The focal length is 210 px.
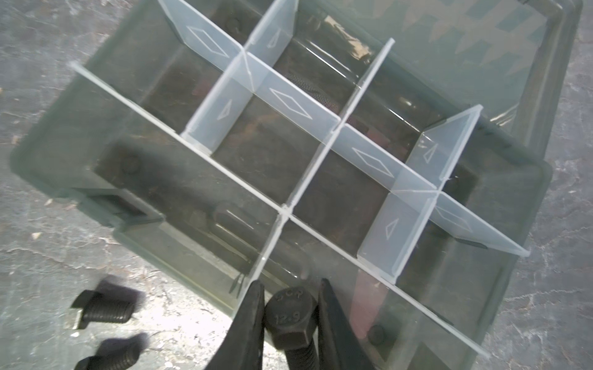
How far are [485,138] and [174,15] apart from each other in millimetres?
242

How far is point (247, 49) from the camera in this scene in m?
0.125

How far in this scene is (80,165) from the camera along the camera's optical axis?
0.150m

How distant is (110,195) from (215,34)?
0.123 meters

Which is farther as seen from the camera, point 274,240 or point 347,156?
point 347,156

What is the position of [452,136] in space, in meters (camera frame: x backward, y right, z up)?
(-0.146, 0.113, 0.027)

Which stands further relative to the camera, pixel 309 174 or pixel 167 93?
pixel 167 93

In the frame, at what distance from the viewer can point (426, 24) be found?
204 mm

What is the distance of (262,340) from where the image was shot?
2.51 inches

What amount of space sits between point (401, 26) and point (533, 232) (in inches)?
8.89

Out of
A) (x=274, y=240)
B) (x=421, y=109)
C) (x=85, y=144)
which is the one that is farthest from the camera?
(x=421, y=109)

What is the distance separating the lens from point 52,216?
16.0 centimetres

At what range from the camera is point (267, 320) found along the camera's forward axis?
69mm

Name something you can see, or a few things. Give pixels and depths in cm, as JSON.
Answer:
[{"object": "black screw", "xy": [290, 315], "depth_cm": 7.2}, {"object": "containers", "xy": [64, 134], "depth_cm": 13.0}]

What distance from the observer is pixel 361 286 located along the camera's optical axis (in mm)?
173

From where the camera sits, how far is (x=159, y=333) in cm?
16.0

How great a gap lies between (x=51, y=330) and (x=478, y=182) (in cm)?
36.8

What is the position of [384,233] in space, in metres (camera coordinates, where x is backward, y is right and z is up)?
(-0.156, 0.069, -0.040)
